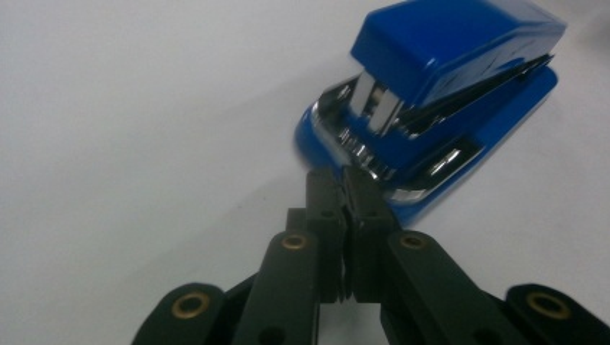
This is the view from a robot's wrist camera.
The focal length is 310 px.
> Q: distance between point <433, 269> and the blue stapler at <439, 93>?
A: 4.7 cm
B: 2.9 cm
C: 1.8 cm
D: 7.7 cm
A: 4.7 cm
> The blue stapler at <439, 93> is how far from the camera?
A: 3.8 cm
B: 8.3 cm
B: 8.3 cm
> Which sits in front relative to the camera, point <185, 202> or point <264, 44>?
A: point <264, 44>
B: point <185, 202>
B: point <185, 202>
